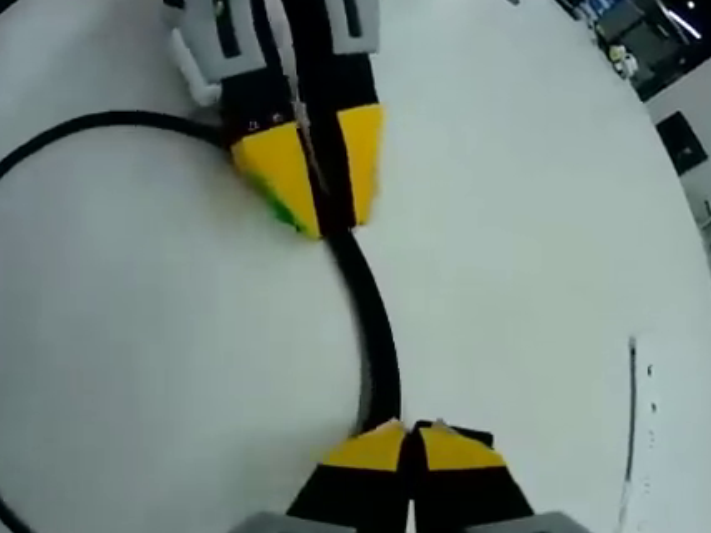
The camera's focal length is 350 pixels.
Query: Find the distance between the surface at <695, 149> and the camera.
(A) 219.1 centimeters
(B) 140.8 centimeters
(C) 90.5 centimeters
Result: B
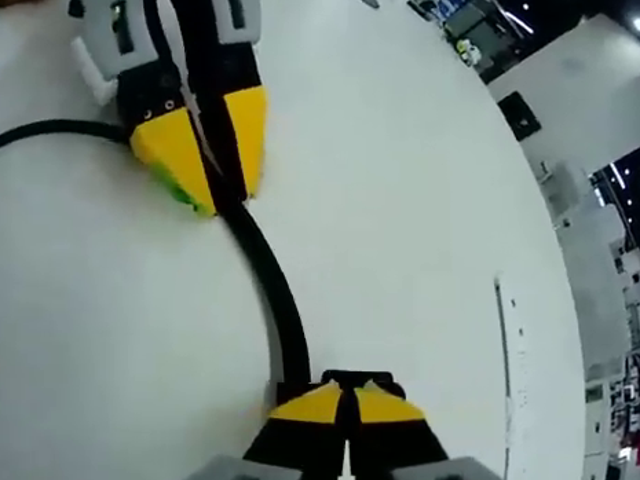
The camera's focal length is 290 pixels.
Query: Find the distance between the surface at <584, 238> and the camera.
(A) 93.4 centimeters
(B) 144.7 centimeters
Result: B
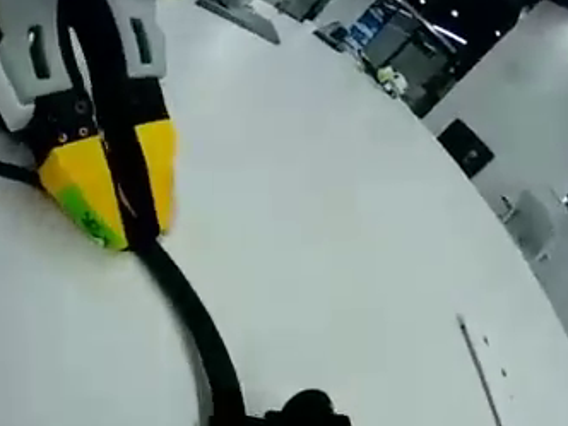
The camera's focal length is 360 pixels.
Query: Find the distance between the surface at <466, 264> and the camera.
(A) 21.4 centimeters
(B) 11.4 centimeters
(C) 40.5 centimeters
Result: C
